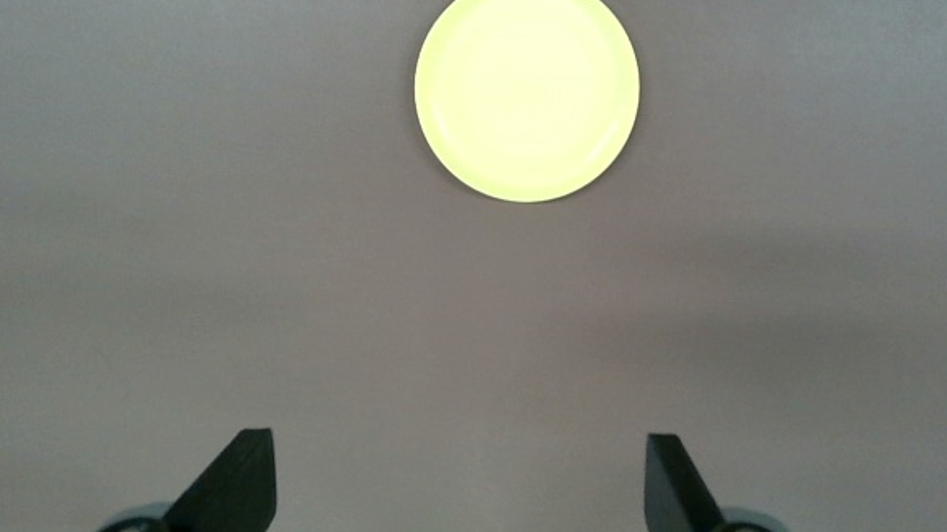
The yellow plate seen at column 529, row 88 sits 15.9 in from the gripper's fingertips.
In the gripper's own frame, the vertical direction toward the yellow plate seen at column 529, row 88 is up.
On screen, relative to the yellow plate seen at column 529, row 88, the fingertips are lower.
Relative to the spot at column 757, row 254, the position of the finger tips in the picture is lower.
